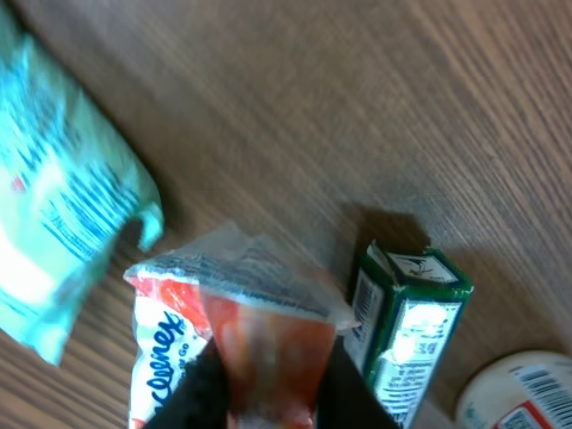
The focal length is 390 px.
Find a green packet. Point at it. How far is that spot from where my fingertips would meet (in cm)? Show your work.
Where the fingertips would meet: pixel (272, 352), depth ≈ 9.5 cm
Green packet: pixel (414, 290), depth ≈ 12.9 cm
Ahead = object depth - fingertip depth = 12.9 - 9.5 = 3.4 cm
Right of the fingertips ≈ 4.7 cm
Down from the fingertips ≈ -0.9 cm
Straight-line distance = sqrt(ahead^2 + right^2 + down^2) = sqrt(3.4^2 + 4.7^2 + (-0.9)^2) = 5.9 cm
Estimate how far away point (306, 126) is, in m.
0.13
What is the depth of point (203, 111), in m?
0.13
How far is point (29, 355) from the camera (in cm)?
16.3
